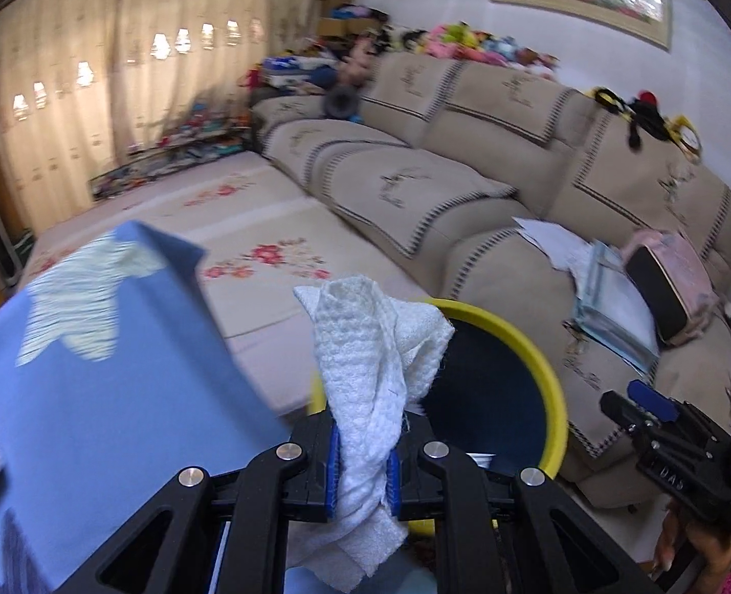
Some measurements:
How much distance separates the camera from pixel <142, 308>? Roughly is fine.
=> 9 in
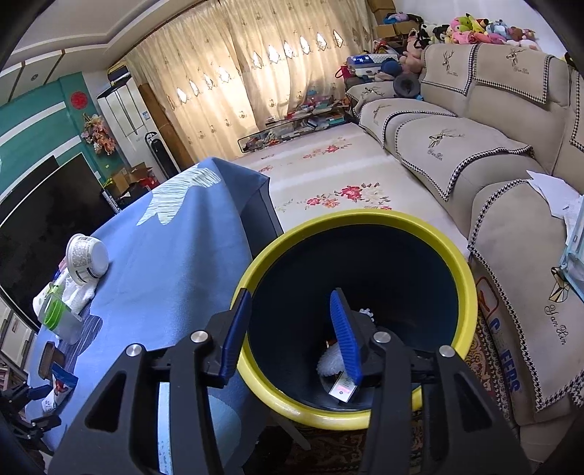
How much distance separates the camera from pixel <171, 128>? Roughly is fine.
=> 93 in
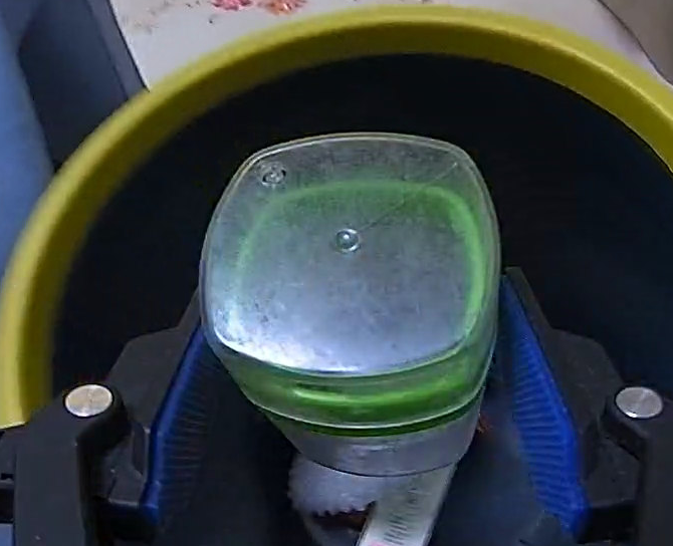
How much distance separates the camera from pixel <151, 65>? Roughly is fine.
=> 39 in
